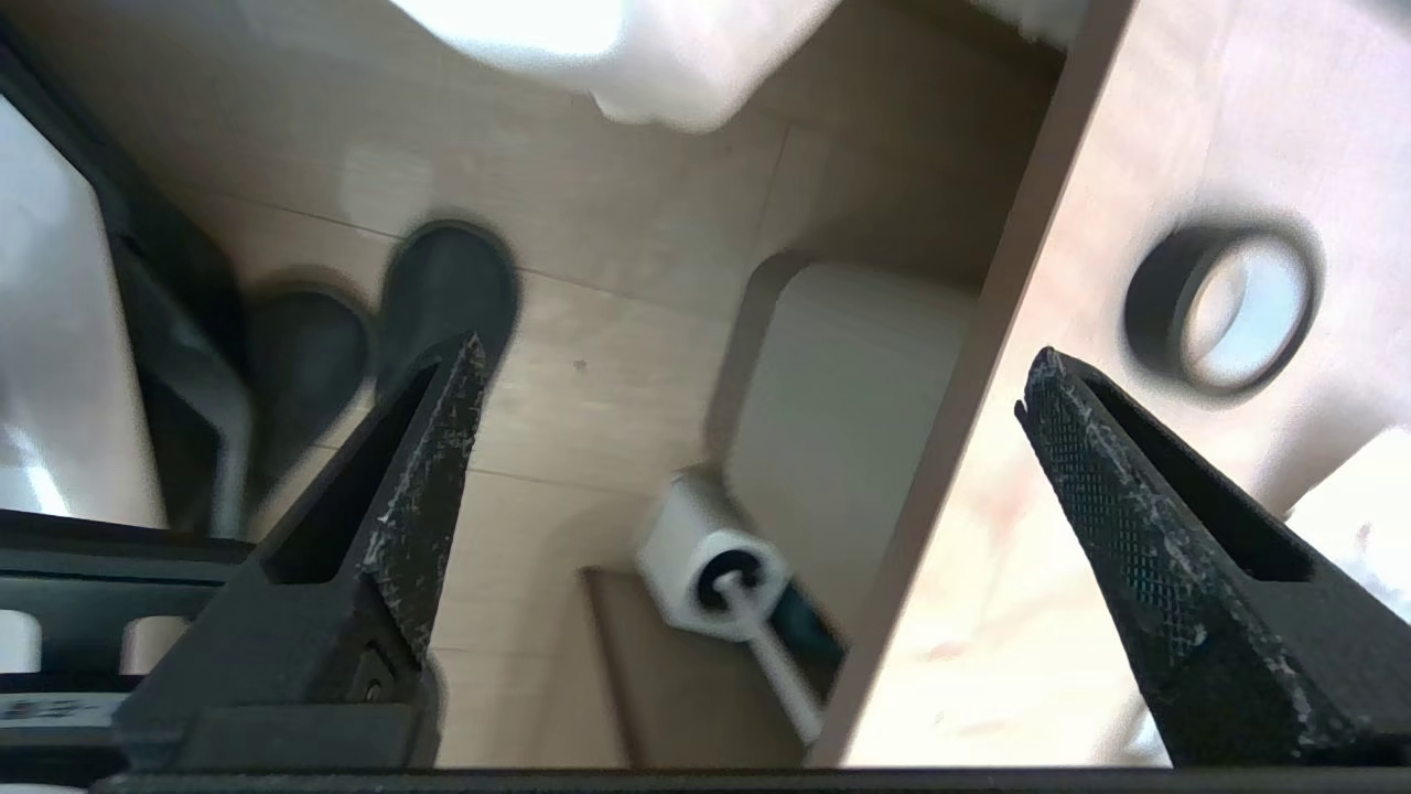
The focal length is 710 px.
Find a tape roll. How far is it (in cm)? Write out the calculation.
Location: (1207, 268)
Edge pixels: (1124, 310), (1315, 310)
Apparent span = 1315 - 1124 = 191 px
Actual span ~ 5.6 cm
Distance from the camera = focal length * actual span / apparent span = 710 * 5.6 / 191 = 20.8 cm
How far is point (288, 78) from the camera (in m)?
0.557
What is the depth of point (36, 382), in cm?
36.9
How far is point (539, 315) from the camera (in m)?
0.685
